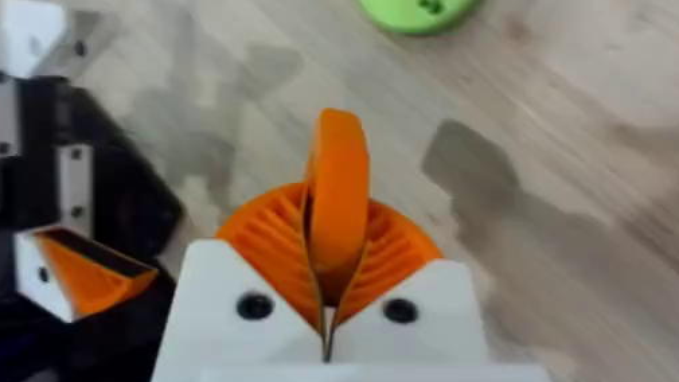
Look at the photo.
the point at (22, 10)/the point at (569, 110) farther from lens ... point at (569, 110)
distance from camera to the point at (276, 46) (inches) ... 15.8
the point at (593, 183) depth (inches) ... 11.7
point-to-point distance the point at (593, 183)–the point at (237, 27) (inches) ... 11.8
